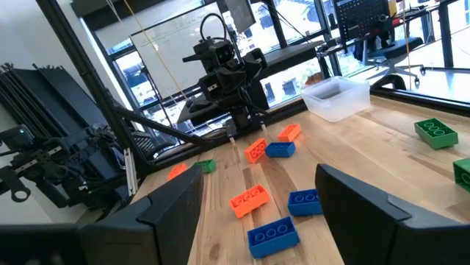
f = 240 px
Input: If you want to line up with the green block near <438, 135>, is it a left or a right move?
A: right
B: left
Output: A
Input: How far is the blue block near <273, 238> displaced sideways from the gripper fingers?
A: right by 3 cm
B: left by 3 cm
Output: A
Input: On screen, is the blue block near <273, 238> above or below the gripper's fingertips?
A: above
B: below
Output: B
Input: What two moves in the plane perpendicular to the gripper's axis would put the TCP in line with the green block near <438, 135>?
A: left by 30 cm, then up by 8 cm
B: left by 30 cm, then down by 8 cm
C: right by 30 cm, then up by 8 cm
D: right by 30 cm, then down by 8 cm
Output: D
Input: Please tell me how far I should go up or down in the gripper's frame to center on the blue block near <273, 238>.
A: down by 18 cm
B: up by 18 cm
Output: A
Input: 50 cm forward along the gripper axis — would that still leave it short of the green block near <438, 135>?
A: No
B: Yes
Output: A
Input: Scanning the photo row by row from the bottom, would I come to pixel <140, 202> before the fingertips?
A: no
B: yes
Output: B
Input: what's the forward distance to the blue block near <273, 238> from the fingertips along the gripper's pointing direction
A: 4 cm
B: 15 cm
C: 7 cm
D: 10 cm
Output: B
